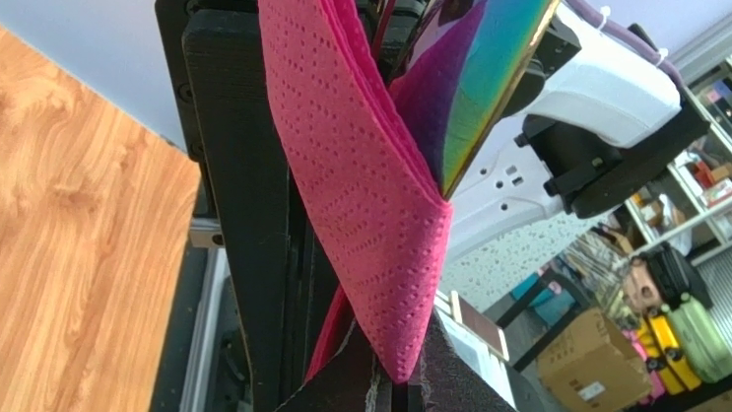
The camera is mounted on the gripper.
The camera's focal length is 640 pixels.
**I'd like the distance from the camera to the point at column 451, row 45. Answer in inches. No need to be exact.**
4 in

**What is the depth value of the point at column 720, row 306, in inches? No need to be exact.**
162 in

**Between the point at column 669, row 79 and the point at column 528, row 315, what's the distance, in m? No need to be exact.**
2.28 m

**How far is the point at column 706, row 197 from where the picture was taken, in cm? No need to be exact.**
409 cm

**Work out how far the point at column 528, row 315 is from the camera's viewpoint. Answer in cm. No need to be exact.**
259 cm

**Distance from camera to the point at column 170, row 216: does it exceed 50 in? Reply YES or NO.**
NO

